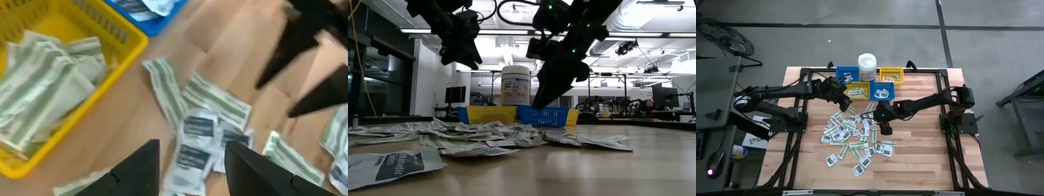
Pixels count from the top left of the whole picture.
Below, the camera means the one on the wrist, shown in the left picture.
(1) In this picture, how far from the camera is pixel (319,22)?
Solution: About 0.21 m.
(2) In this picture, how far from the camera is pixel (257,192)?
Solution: About 0.08 m.
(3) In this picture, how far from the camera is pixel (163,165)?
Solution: About 0.26 m.
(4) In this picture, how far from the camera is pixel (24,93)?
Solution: About 0.21 m.
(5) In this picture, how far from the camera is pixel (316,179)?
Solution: About 0.32 m.
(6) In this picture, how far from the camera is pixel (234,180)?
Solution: About 0.09 m.
